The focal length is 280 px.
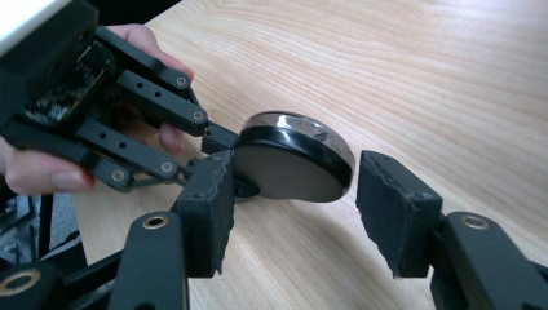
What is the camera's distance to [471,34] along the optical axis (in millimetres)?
196

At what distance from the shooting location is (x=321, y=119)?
0.617ft

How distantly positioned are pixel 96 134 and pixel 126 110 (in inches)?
1.79

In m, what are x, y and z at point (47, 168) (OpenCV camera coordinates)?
(-0.101, 0.006, 0.124)

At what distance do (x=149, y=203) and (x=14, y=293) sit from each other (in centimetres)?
14.3

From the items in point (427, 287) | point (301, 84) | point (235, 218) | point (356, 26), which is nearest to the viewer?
point (427, 287)

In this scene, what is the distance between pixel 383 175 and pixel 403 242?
0.064 ft

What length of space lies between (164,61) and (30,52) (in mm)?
64

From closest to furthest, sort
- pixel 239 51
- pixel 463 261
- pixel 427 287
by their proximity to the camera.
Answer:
pixel 463 261, pixel 427 287, pixel 239 51

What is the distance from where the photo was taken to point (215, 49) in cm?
29.0

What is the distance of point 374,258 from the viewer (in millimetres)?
127

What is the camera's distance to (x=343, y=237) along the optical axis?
137mm

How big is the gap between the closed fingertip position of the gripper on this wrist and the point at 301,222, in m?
0.05

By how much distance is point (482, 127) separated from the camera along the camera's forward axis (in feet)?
0.49

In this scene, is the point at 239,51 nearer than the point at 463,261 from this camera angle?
No

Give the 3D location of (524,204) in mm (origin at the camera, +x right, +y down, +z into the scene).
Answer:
(111, 22, 123)

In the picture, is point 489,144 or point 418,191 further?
point 489,144

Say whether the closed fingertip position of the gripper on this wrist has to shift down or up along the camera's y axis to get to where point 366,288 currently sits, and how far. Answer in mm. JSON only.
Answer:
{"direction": "down", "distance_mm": 49}

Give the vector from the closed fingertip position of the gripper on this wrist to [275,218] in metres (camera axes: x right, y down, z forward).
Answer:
(-0.007, 0.026, 0.041)

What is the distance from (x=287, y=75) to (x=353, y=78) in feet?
0.17

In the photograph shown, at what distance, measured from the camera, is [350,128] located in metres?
0.18

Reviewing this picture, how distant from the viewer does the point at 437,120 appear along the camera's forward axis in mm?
161

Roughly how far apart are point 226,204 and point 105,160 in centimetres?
8.3

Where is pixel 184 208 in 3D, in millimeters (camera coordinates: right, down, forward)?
(-21, 13, 67)

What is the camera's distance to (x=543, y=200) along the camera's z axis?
0.399ft

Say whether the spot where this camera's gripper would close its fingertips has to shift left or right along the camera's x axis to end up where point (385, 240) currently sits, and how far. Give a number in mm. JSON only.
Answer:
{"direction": "right", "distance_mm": 23}

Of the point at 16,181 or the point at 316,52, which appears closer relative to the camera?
the point at 16,181
